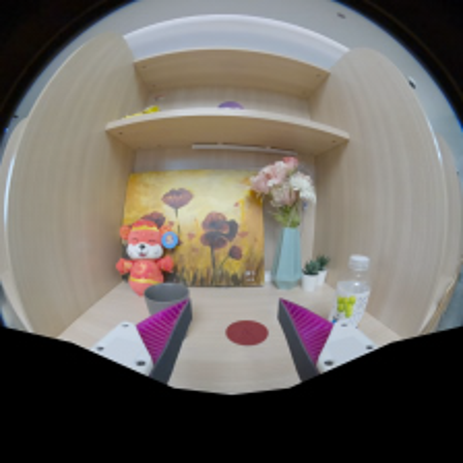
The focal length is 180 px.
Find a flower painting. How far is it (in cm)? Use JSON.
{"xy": [197, 232], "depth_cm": 58.1}
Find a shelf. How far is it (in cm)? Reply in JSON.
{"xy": [228, 129], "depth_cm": 48.1}
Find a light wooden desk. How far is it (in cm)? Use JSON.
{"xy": [218, 315], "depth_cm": 40.9}
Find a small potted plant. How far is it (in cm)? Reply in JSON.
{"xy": [315, 271], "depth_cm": 53.7}
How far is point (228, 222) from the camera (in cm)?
59.2
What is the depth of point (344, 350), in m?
0.063
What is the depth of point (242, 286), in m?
0.577
